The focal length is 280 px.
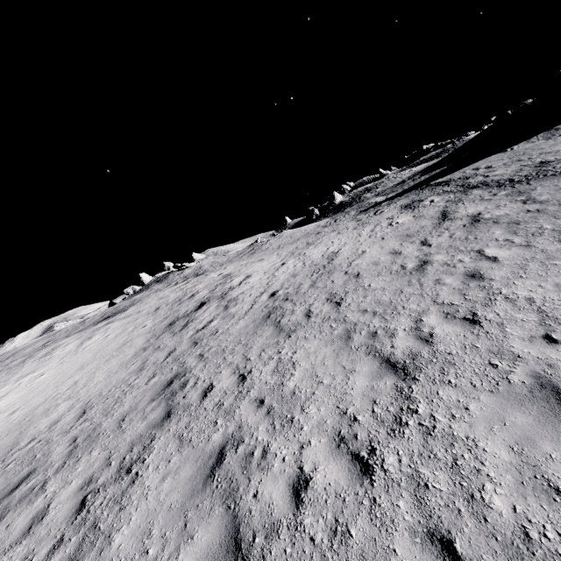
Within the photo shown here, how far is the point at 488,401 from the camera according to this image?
4523mm

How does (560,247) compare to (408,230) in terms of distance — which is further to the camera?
(408,230)

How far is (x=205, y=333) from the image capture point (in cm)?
1191

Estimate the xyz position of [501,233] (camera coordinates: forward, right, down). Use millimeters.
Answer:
(9742, 7687, -1629)

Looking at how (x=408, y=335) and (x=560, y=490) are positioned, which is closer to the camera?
(x=560, y=490)

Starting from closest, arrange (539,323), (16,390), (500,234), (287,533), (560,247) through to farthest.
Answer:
1. (287,533)
2. (539,323)
3. (560,247)
4. (500,234)
5. (16,390)

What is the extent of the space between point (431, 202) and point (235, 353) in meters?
15.8

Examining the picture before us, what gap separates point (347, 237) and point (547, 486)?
15.8m

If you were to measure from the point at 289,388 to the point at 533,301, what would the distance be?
18.9 ft

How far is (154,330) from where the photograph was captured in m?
14.6

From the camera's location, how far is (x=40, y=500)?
6320mm

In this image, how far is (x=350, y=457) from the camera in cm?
455

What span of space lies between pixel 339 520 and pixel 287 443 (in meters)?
1.60

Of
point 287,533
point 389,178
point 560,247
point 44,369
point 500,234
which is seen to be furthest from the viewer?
point 389,178

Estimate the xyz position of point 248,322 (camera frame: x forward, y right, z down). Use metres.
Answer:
(11.34, -1.29, 1.68)

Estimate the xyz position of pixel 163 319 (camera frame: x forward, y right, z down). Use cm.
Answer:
(1612, -673, 224)

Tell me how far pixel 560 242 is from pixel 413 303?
445 centimetres

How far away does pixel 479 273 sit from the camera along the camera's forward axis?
26.3 ft

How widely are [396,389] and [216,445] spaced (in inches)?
152

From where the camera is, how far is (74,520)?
18.1ft

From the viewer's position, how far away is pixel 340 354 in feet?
23.3

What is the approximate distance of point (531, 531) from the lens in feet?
9.93

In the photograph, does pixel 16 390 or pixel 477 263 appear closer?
pixel 477 263
